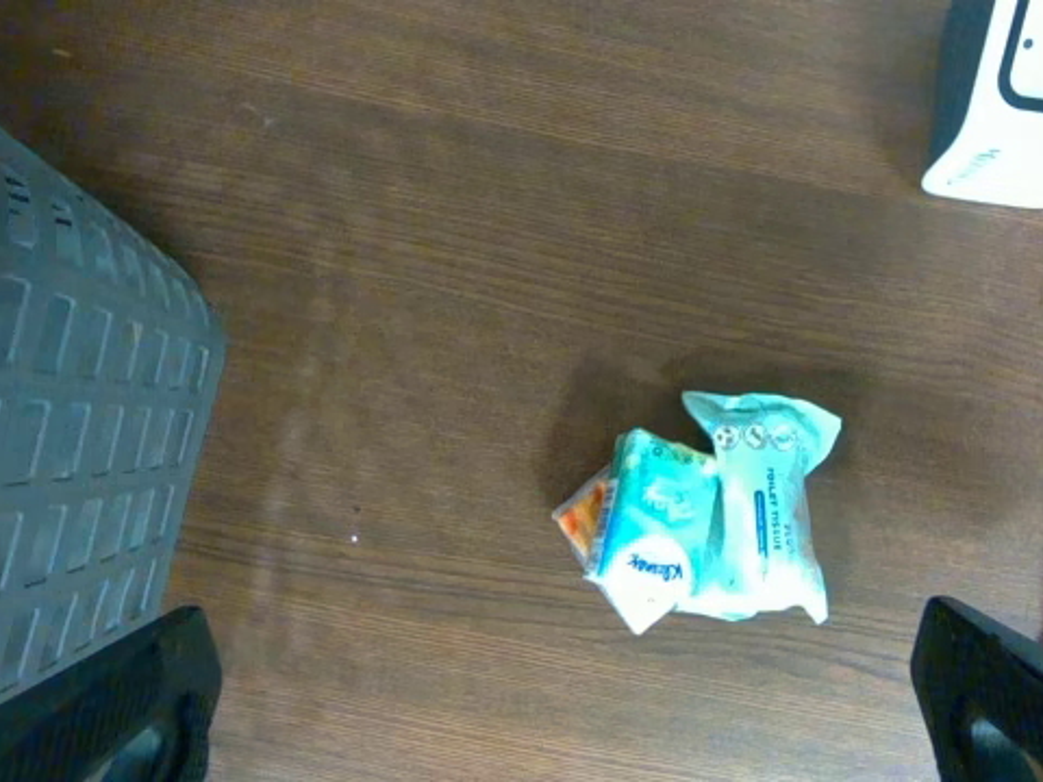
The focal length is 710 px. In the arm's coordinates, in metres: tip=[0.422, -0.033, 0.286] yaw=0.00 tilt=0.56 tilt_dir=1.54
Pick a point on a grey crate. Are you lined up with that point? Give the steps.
Grey crate: pixel (51, 344)
Spot straight below the gripper: (555, 512)
Gap right in the picture ≈ -0.168 m
Gap up in the picture ≈ 0.061 m
Picture right, in the arm's axes = (cos(yaw), sin(yaw)) = (cos(0.00), sin(0.00)) = (1.000, 0.000)
Picture up, in the arm's axes = (-sin(yaw), cos(yaw)) = (0.000, 1.000)
Move = gap right · picture right + gap up · picture up = -0.168 · (1.000, 0.000) + 0.061 · (0.000, 1.000) = (-0.168, 0.061) m
Target = tip + move = (0.422, -0.033) + (-0.168, 0.061) = (0.254, 0.028) m
Distance to move = √((-0.168)² + 0.061²) = 0.179 m
Lined up (within 0.02 m)? 0.179 ≥ 0.02, so no
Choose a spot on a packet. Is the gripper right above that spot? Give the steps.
Packet: pixel (774, 433)
Spot straight below the gripper: (555, 512)
Gap right in the picture ≈ 0.108 m
Gap up in the picture ≈ 0.042 m
Picture right, in the arm's axes = (cos(yaw), sin(yaw)) = (cos(0.00), sin(0.00)) = (1.000, 0.000)
Picture up, in the arm's axes = (-sin(yaw), cos(yaw)) = (0.000, 1.000)
Move = gap right · picture right + gap up · picture up = 0.108 · (1.000, 0.000) + 0.042 · (0.000, 1.000) = (0.108, 0.042) m
Target = tip + move = (0.422, -0.033) + (0.108, 0.042) = (0.530, 0.009) m
Distance to move = √(0.108² + 0.042²) = 0.116 m
Lined up (within 0.02 m)? 0.116 ≥ 0.02, so no
